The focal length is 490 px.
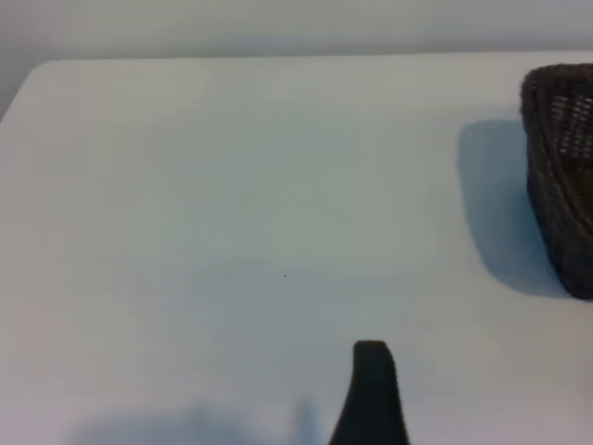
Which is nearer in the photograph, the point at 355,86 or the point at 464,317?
the point at 464,317

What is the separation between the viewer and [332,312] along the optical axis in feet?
1.02

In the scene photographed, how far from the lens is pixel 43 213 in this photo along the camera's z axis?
368 mm

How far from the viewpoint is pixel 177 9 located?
1.640ft

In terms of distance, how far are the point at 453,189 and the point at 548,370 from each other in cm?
14.4

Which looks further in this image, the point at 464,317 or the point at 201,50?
the point at 201,50

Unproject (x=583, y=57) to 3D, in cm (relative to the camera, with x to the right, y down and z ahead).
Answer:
(29.4, -16.9, 49.6)

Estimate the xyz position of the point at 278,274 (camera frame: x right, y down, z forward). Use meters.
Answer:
(-0.012, 0.035, 0.331)

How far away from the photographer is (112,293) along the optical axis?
32.5cm

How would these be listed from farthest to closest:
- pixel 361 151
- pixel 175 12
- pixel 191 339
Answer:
pixel 175 12 → pixel 361 151 → pixel 191 339

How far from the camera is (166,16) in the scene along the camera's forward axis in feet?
1.66

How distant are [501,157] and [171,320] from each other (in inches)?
11.17

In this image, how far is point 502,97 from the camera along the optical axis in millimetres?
450

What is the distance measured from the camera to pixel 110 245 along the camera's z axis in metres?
0.35

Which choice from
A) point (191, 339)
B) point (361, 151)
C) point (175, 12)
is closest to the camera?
point (191, 339)

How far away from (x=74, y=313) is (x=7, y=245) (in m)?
0.08

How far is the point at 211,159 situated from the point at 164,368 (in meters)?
0.17

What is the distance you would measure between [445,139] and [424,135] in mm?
17

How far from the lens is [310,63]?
49.1 centimetres

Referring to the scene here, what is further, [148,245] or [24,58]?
[24,58]

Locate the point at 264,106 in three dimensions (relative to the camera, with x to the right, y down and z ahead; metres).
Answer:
(-0.029, -0.107, 0.444)

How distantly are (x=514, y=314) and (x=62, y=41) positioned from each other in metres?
0.51

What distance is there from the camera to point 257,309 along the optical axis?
0.32 metres
